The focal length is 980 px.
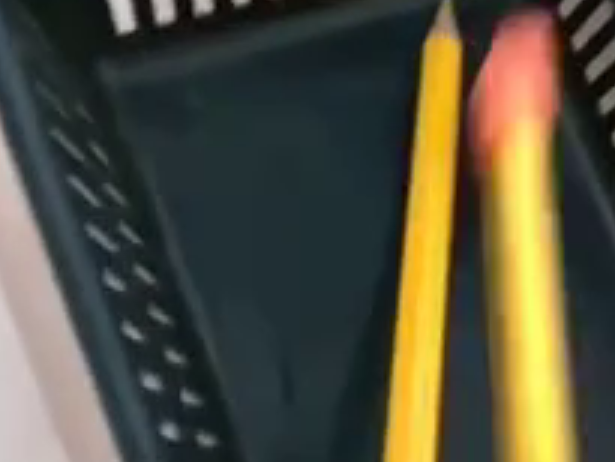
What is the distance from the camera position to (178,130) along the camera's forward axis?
0.184 meters

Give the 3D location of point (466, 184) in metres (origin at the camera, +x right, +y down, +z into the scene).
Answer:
(0.030, -0.009, 0.183)

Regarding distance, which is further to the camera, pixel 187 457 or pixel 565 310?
pixel 565 310

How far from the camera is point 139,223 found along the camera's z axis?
169 millimetres

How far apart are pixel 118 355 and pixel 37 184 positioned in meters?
0.023

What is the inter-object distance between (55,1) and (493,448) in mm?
99

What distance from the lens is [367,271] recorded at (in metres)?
0.180

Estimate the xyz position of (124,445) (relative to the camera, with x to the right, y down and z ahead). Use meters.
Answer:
(-0.021, 0.025, 0.117)

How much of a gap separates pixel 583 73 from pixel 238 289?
7.8 centimetres

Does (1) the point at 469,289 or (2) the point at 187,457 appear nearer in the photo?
(2) the point at 187,457

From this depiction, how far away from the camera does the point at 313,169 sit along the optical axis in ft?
0.604

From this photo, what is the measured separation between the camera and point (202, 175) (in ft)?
0.596

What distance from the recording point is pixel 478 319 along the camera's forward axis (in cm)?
17.6

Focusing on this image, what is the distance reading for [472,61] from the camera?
7.54 inches

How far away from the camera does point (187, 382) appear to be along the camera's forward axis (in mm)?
151

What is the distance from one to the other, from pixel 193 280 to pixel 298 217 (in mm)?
22

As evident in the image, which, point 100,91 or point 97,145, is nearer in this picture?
point 97,145

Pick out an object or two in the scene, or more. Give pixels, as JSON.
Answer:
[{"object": "yellow pencil", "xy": [535, 352]}]
